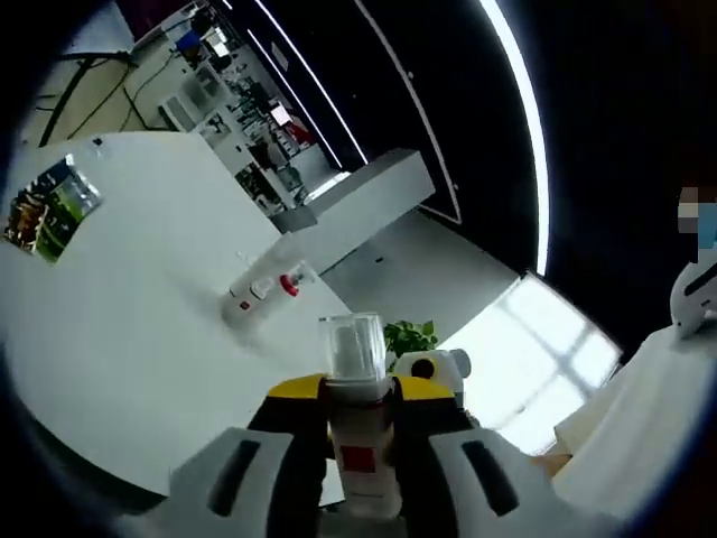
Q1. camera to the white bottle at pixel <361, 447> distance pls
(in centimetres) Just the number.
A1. 8.4

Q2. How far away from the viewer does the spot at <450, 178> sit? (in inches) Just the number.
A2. 114.0

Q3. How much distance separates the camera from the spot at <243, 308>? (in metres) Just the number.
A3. 0.354

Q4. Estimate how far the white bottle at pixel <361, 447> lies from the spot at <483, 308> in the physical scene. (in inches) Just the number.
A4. 113.8

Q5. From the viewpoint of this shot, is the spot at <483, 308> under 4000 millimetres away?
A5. yes

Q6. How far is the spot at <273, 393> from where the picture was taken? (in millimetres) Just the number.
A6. 86

